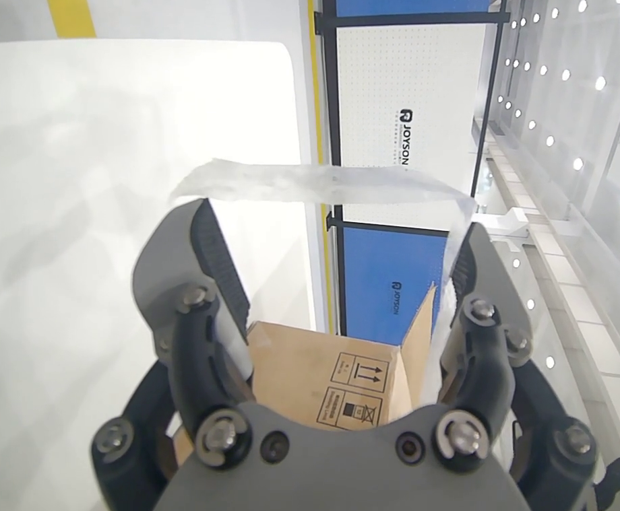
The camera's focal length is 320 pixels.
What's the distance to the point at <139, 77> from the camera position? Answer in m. 0.187 m
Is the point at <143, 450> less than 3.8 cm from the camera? no
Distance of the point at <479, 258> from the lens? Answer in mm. 102 mm
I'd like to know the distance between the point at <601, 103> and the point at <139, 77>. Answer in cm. 608.3 cm
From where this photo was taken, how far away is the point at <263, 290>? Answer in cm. 38.3 cm
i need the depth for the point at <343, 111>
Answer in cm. 220.3 cm
